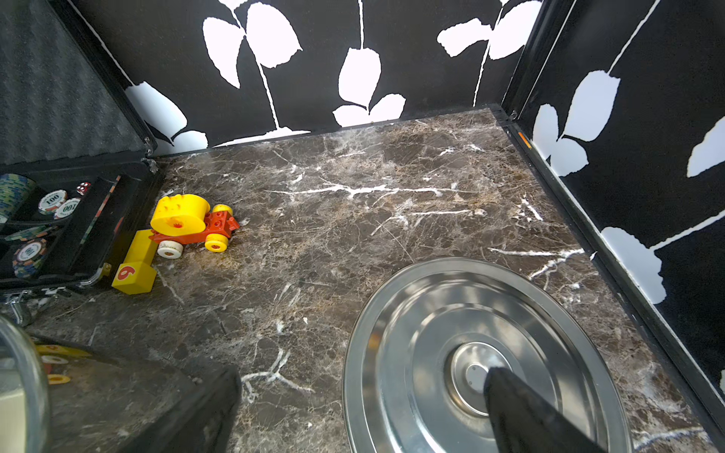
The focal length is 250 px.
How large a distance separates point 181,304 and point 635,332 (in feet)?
1.727

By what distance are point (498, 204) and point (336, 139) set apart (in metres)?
0.290

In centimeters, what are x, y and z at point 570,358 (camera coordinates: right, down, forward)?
(21.7, 12.0, 25.9)

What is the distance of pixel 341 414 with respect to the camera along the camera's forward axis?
252 millimetres

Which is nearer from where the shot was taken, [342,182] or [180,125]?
[342,182]

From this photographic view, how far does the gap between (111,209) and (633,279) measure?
0.755 m

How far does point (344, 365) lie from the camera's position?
10.75 inches

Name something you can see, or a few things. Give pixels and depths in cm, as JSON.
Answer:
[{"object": "open black case", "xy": [59, 117], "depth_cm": 37.5}, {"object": "yellow-and-red toy vehicle", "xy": [184, 224], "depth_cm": 32.5}, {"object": "flat steel lid", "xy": [431, 315], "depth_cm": 28.4}]

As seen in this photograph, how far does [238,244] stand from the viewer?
1.190ft

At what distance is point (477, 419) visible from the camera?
0.747 feet

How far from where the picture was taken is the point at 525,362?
247 mm

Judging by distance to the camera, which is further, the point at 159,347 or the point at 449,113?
the point at 449,113

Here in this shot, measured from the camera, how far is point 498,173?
1.315ft

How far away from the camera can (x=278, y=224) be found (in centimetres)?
37.5

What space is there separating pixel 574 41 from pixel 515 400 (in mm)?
533

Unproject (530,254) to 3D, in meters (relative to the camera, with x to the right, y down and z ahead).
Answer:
(0.222, 0.026, 0.328)

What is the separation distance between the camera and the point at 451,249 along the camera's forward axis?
0.338 m

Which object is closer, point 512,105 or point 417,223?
point 417,223
